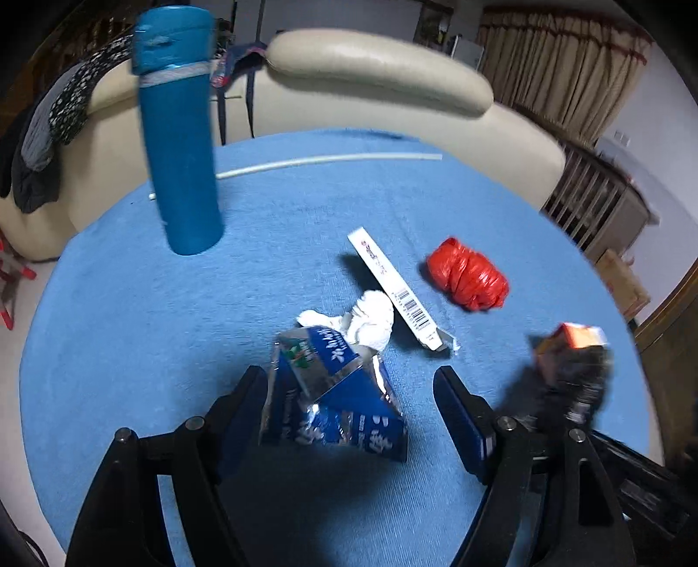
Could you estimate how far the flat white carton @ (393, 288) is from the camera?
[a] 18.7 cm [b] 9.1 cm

[a] 18.7 cm

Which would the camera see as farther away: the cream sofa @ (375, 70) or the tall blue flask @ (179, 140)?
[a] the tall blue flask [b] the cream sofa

[b] the cream sofa

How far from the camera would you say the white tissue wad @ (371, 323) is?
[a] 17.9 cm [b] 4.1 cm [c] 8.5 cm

[a] 17.9 cm

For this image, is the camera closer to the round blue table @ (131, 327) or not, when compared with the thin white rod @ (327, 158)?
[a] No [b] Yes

[b] Yes

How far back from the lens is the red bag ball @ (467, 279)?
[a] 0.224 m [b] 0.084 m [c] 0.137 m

[a] 0.224 m

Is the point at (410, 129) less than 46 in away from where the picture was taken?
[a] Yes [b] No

[a] Yes

